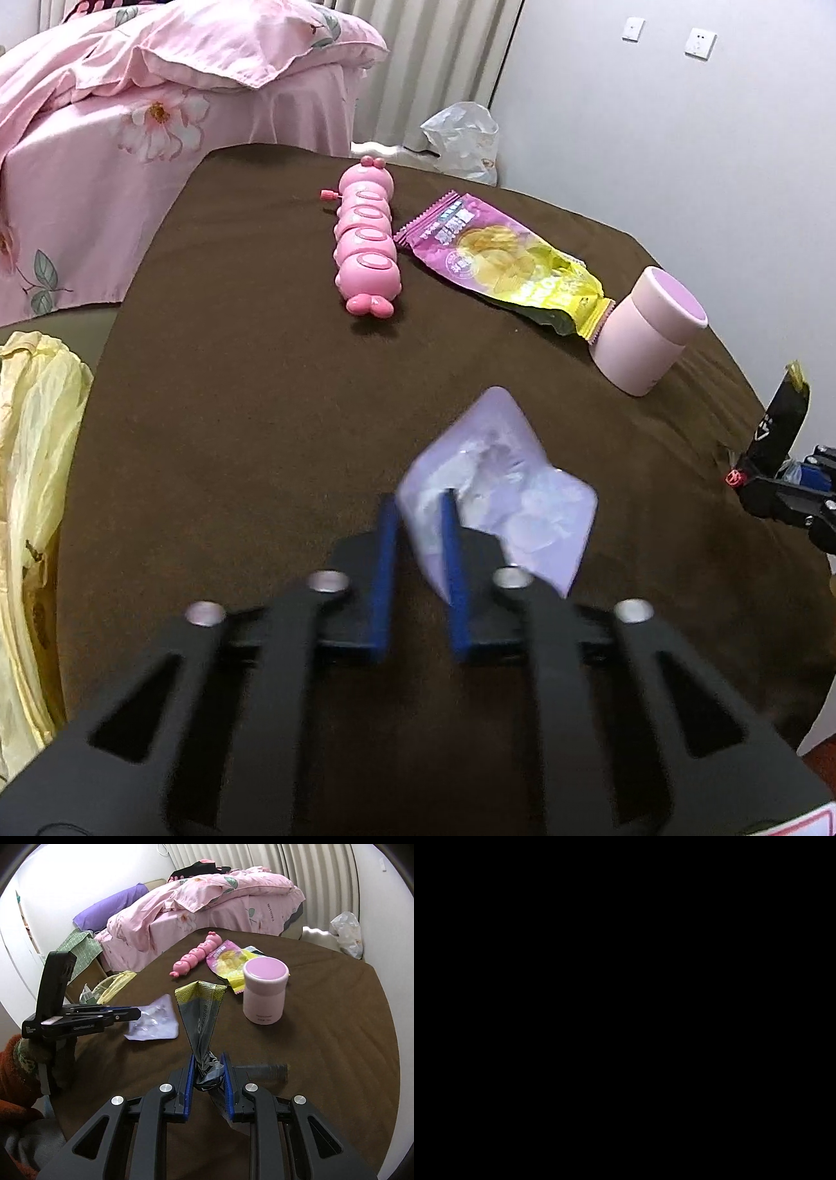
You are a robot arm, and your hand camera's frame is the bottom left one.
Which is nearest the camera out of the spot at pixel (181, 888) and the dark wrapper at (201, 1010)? the dark wrapper at (201, 1010)
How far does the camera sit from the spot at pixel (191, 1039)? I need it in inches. about 3.9 in
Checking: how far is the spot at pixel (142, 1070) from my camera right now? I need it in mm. about 177 mm
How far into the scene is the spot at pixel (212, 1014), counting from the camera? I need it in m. about 0.098 m
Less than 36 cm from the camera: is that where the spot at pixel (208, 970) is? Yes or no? yes
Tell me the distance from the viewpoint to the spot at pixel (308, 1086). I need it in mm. about 126 mm
